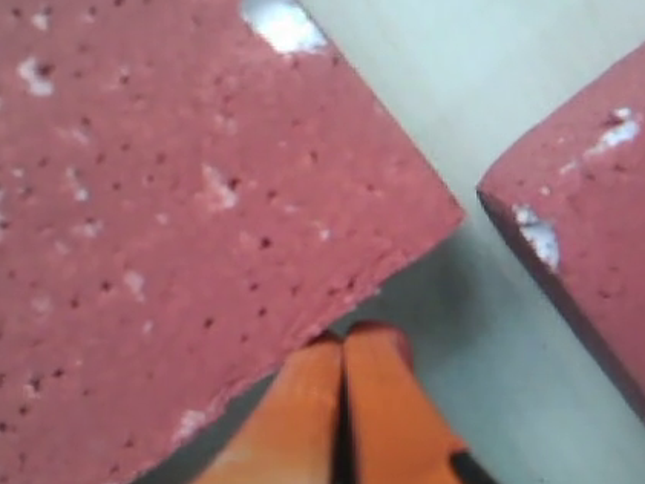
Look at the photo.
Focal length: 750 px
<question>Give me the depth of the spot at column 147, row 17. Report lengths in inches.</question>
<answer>Around 4.2 in.</answer>
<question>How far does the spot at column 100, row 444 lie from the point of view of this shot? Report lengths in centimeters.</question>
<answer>Around 11.8 cm.</answer>
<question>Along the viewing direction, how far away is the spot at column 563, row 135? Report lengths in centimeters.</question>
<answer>Around 12.3 cm.</answer>
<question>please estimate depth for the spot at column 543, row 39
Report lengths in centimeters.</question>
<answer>Around 15.3 cm.</answer>
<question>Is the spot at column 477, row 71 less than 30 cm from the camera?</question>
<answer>Yes.</answer>
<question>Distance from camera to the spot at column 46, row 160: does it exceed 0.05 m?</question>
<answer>Yes.</answer>
